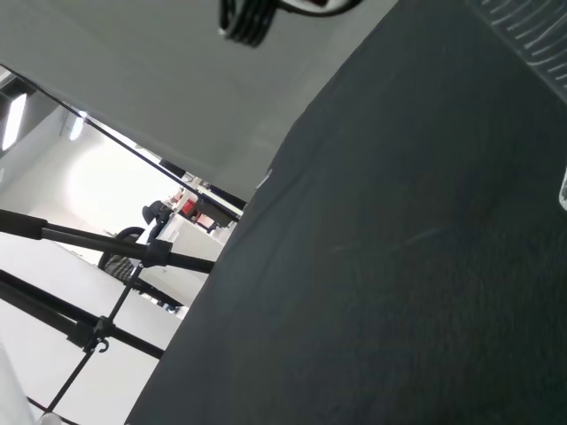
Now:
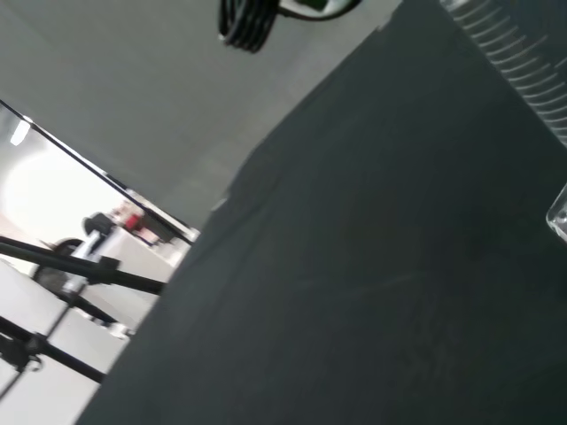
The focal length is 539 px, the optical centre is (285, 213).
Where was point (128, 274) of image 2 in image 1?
[182, 256]
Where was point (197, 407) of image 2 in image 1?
[243, 373]
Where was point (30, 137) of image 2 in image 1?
[86, 132]
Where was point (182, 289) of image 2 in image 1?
[230, 264]
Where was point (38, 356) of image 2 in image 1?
[106, 338]
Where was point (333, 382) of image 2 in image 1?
[364, 339]
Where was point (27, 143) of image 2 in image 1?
[84, 138]
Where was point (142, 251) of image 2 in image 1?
[199, 235]
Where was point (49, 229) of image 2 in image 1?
[113, 220]
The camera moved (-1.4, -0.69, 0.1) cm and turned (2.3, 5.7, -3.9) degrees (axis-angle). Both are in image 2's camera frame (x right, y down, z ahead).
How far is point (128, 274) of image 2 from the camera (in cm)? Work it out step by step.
Match in image 1: (182, 256)
Lens distortion: small
Without the rotation = (182, 256) rotated by (-2.3, -5.7, 3.9) degrees = (121, 270)
Disparity in x = 121 - 128 = -7 px, too small to triangulate
Depth by eye ≈ 72.5 cm
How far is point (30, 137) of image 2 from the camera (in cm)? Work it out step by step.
Match in image 1: (86, 132)
Lens distortion: small
Without the rotation = (86, 132) rotated by (-2.3, -5.7, 3.9) degrees = (30, 135)
Disparity in y = 135 - 137 = -2 px, too small to triangulate
Depth by eye ≈ 556.0 cm
